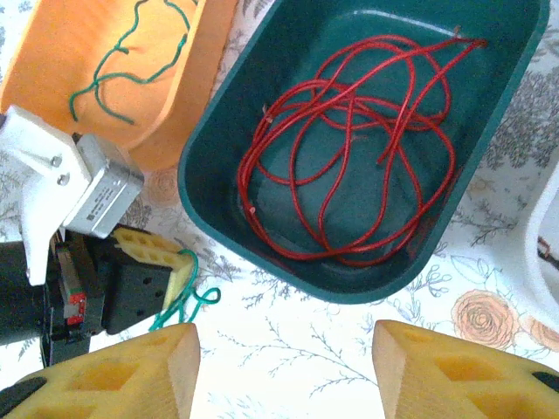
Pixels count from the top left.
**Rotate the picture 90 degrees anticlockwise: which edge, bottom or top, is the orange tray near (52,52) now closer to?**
Bottom.

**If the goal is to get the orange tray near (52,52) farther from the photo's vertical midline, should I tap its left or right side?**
Right.

